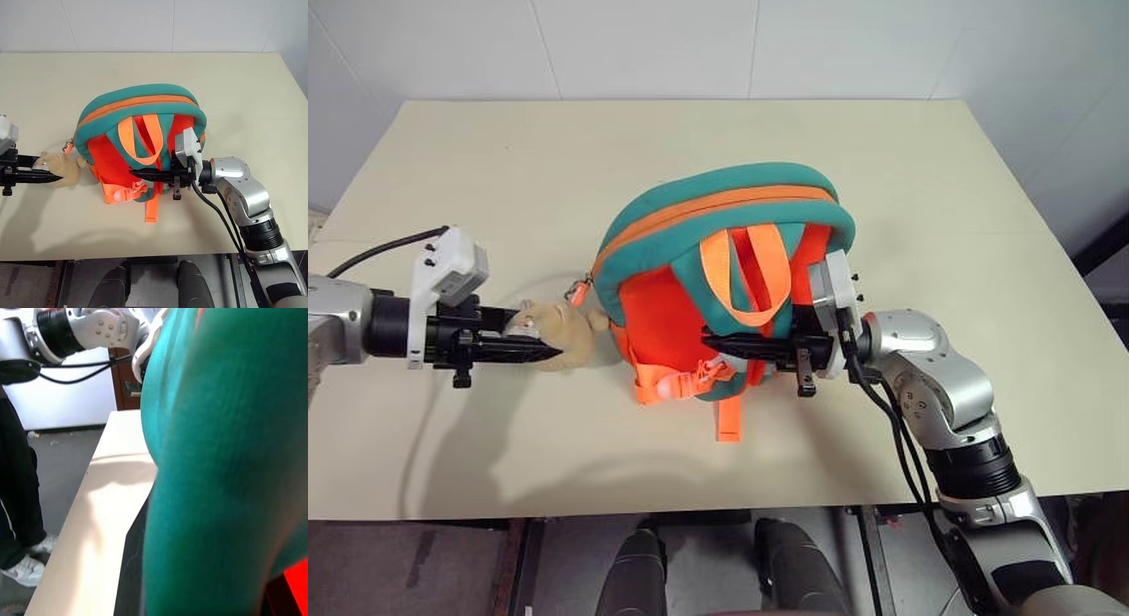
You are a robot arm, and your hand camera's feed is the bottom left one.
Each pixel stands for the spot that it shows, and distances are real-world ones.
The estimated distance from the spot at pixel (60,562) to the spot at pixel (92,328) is 27.8 cm.
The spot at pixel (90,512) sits 35.6 cm from the camera.
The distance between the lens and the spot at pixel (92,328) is 30.9 cm.
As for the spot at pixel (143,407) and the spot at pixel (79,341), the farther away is the spot at pixel (79,341).
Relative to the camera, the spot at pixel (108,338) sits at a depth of 32.1 cm.
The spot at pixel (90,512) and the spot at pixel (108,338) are 23.2 cm apart.
